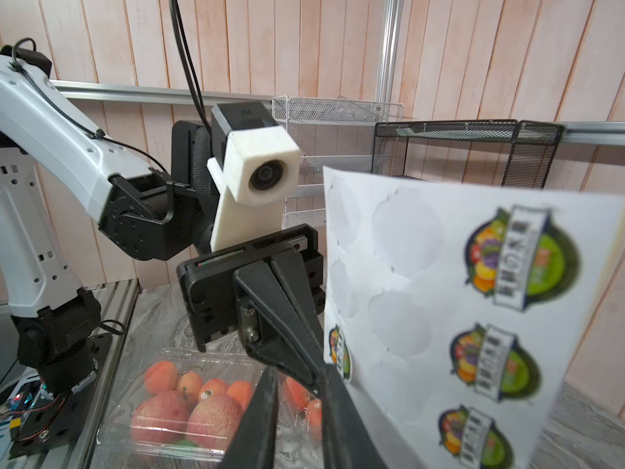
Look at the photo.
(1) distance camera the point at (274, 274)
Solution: 16.4 centimetres from the camera.
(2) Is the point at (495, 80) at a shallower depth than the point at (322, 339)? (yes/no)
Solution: no
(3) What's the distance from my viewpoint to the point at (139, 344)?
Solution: Depth: 49.3 centimetres.
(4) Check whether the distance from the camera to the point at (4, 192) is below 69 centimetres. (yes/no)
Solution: yes
